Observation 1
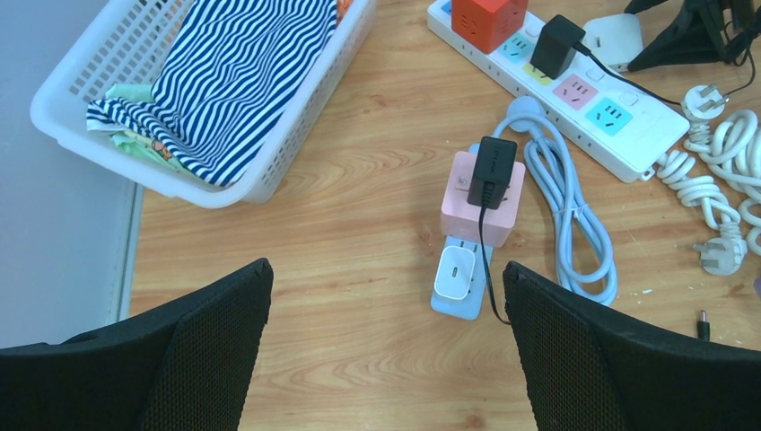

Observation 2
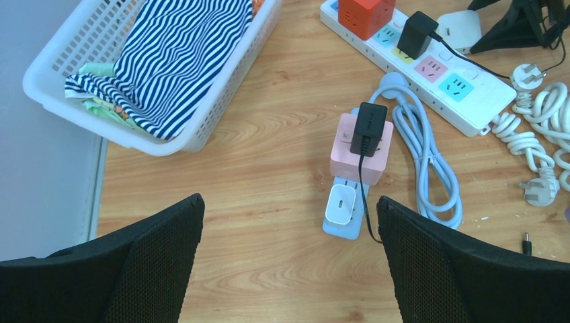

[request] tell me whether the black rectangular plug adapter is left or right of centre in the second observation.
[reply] Right
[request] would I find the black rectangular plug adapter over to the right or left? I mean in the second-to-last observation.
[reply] Right
